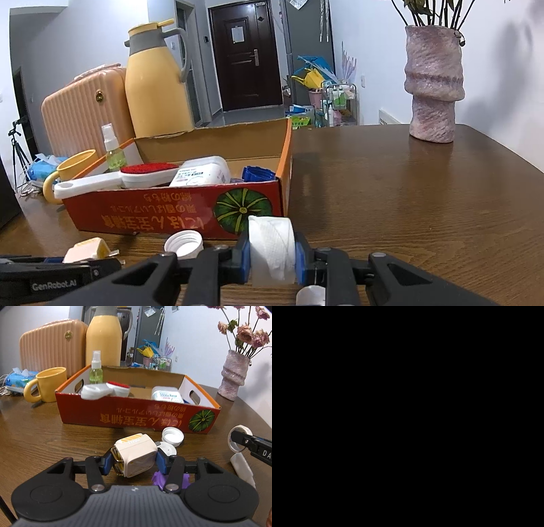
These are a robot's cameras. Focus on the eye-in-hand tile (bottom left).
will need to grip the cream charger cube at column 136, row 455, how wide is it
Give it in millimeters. My estimate is 44 millimeters.
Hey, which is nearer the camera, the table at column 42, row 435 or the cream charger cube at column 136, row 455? The nearer one is the cream charger cube.
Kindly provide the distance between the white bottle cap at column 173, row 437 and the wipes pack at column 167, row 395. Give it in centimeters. They're about 8.6 centimeters apart.
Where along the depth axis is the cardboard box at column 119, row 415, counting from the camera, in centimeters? Roughly 21.9 centimeters.
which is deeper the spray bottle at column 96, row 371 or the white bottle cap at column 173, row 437 Looks like the spray bottle.
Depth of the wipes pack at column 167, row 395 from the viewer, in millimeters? 250 millimeters from the camera.
